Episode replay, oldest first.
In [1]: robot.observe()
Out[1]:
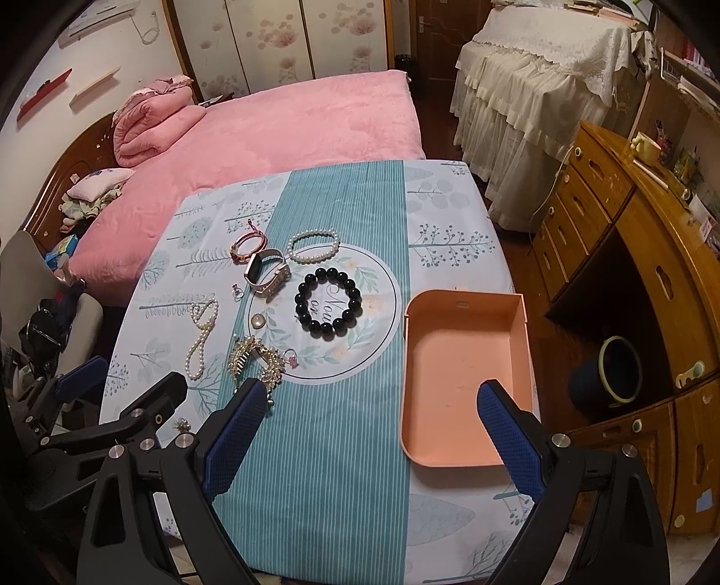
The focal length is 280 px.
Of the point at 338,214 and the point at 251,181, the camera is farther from the point at 251,181.
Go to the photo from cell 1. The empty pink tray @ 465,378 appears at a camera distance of 11.2 in.
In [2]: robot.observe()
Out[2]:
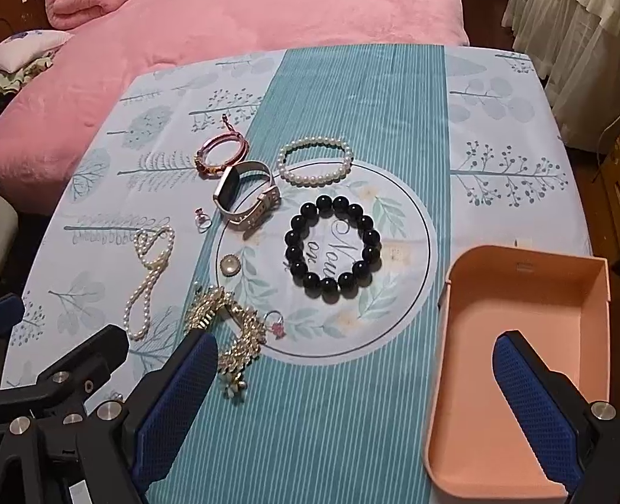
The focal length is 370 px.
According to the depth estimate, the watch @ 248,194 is 14.5 in from the camera.
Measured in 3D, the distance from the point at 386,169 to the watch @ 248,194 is 5.6 in.
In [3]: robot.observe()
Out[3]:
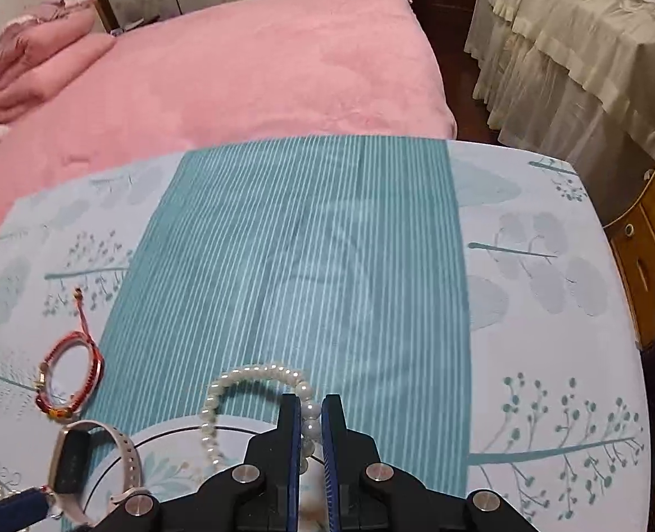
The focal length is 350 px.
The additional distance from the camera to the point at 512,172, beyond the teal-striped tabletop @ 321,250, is 1.3 in.
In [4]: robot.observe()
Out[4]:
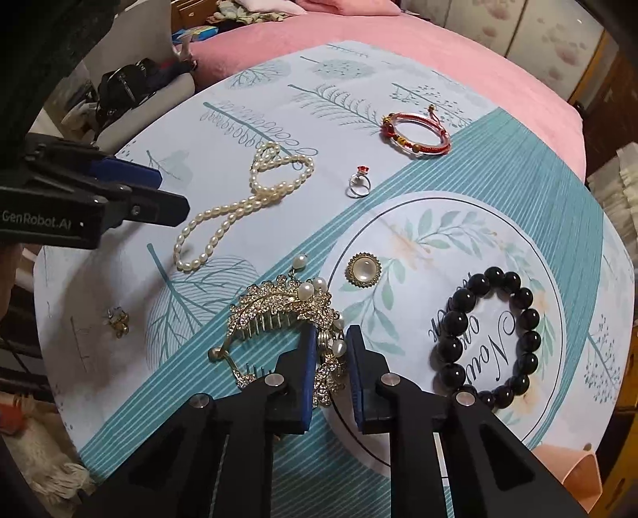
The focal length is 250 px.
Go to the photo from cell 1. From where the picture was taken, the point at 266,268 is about 15.1 in away.
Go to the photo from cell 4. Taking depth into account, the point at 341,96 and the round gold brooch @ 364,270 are 7.9 in apart.
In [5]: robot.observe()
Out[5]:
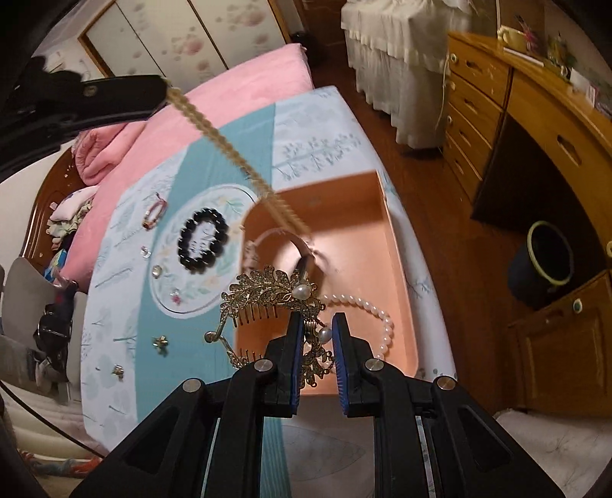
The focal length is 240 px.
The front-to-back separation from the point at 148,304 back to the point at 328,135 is 1.7 in.
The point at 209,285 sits 10.0 in from the camera.
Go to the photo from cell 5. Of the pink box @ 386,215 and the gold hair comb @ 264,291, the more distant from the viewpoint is the pink box.
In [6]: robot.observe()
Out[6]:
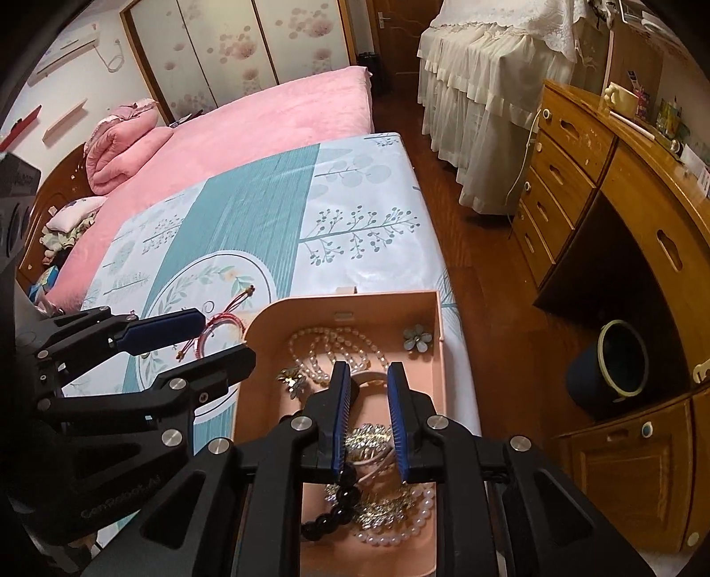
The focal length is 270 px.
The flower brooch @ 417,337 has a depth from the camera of 7.7 in.
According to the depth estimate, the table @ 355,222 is 11.2 in from the camera.
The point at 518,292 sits 36.9 in from the camera.
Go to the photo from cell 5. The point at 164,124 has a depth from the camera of 45.1 in.
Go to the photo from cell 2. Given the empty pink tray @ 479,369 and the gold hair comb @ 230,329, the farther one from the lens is the gold hair comb.
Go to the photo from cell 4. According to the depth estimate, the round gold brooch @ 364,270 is 5.6 in from the camera.
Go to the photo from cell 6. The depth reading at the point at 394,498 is 5.6 in.
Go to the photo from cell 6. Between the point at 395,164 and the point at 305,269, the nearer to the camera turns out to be the point at 305,269.
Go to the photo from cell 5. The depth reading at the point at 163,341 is 9.4 in.
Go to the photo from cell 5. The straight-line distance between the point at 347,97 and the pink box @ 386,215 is 73.5 in.
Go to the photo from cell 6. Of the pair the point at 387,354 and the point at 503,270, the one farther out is the point at 503,270.
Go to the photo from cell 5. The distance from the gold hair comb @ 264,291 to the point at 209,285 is 6.2 in.
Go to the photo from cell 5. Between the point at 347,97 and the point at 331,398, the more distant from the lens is the point at 347,97.
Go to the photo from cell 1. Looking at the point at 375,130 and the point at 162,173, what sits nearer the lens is the point at 375,130.
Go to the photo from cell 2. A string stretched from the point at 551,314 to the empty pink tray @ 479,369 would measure 3.1 in.
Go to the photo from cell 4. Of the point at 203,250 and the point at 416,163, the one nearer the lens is the point at 203,250.
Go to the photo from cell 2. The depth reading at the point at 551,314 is 9.8 in.
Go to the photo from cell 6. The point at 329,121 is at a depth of 29.3 in.
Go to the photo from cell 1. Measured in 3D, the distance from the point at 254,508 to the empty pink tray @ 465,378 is 10.9 in.
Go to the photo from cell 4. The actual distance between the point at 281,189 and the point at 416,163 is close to 4.3 in.
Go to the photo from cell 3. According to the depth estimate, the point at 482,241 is 8.3 in from the camera.
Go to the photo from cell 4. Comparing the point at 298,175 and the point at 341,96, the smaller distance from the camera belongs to the point at 298,175.
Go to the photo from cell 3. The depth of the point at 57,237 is 10.3 in.
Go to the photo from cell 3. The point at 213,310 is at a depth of 7.7 in.
